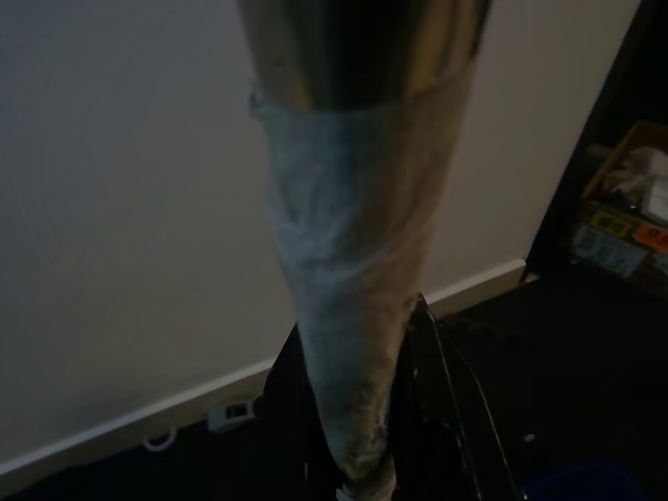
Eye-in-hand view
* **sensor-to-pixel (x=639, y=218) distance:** 0.902 m
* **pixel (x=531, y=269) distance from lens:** 1.010 m
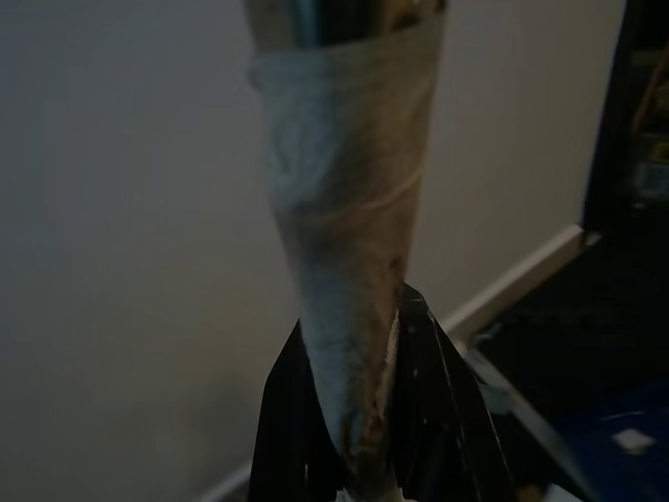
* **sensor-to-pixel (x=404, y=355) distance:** 0.072 m
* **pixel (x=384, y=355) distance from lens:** 0.064 m
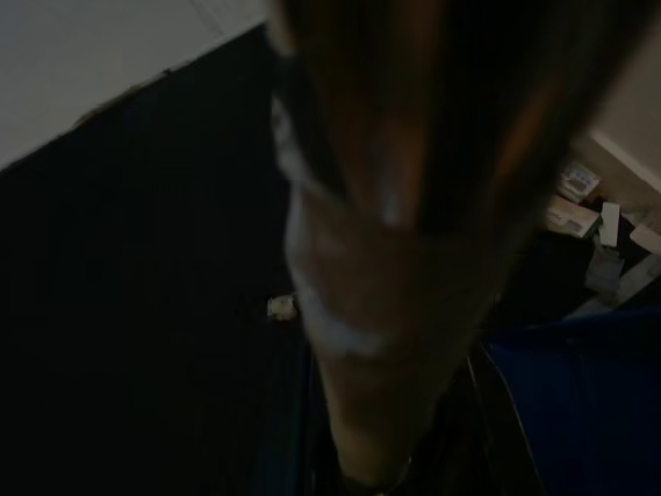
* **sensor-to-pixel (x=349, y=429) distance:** 0.063 m
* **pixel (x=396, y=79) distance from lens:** 0.067 m
